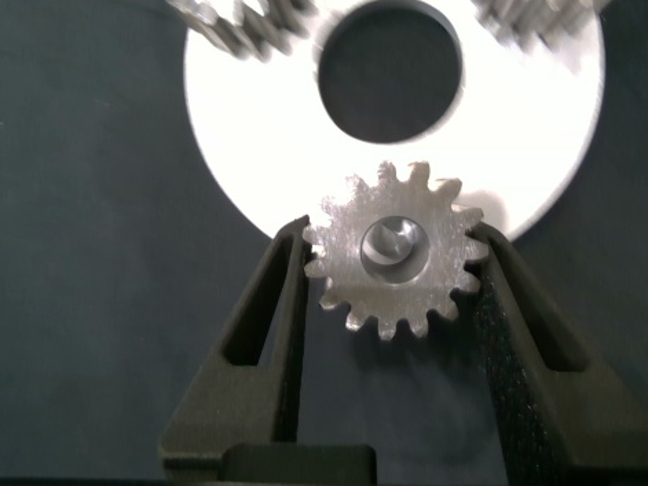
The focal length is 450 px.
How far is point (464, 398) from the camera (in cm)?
15.9
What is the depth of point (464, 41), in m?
0.15
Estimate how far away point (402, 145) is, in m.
0.15
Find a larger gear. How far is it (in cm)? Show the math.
Location: (396, 281)
Endpoints: (327, 285), (480, 211)
Size in the image = sqrt((480 - 327)^2 + (285 - 211)^2) = 170 px
Actual size ≈ 3.9 cm
Distance from the camera = focal length * actual size / size in the image = 450 * 3.9 / 170 = 10.3 cm
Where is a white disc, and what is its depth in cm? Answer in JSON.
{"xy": [506, 142], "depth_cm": 15.0}
